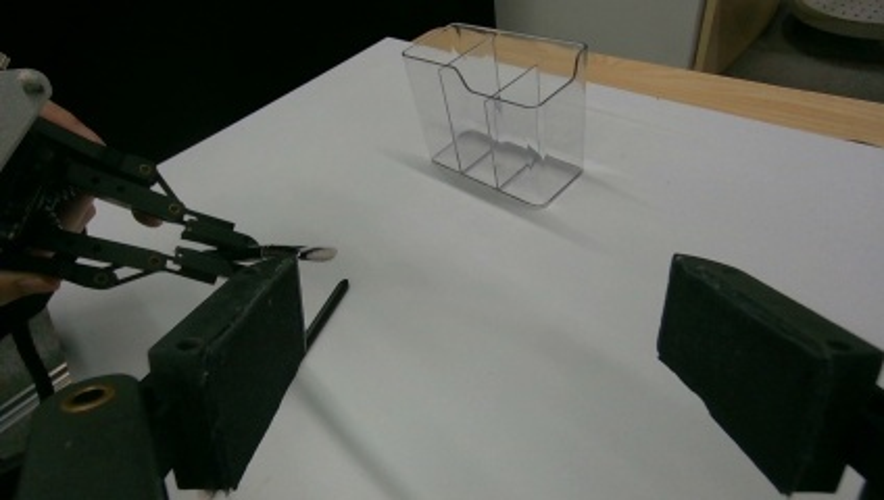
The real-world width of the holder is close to 132 mm.
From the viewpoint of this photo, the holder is 357 mm away.
